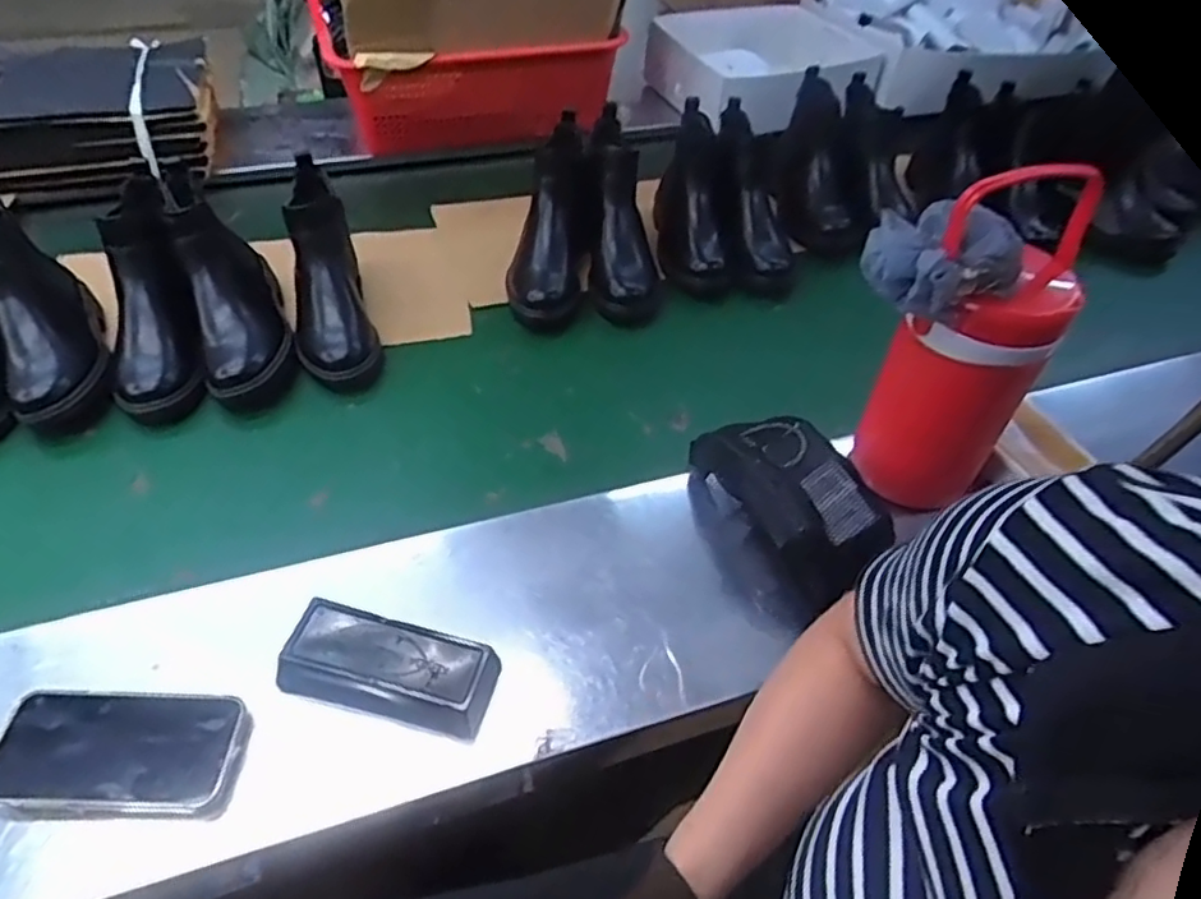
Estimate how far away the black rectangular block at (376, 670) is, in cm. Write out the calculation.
Opposite edges: (286, 641), (491, 698)
Real span ≈ 16.1 cm
Span in the image = √((491 - 286)² + (698 - 641)²) = 213 px
Focal length ≈ 760 px
Distance from the camera = focal length × real span / span in the image = 760 × 16.1 / 213 = 57.4 cm
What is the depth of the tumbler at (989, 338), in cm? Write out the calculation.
Opposite edges: (1047, 164), (914, 509)
Real span ≈ 31.7 cm
Span in the image = √((1047 - 914)² + (509 - 164)²) = 370 px
Distance from the camera = focal length × real span / span in the image = 760 × 31.7 / 370 = 65.1 cm
